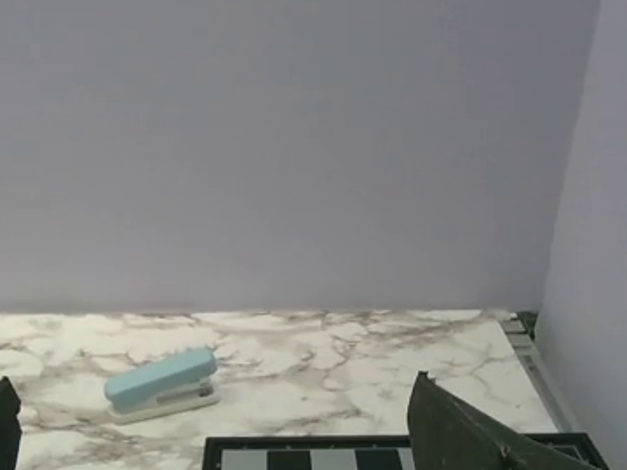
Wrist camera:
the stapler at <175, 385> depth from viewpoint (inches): 24.8
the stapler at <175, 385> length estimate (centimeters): 9.6
